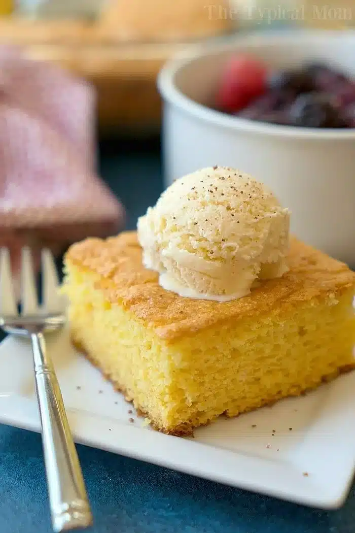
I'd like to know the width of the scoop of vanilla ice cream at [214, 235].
Somewhere near 1.7 in.
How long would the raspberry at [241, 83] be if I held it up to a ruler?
It measures roughly 1.0 in.
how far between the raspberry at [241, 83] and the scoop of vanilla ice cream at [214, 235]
Around 5.0 in, point to point.
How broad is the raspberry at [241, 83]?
0.7 in or so.
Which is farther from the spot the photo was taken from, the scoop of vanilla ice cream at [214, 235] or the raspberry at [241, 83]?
the raspberry
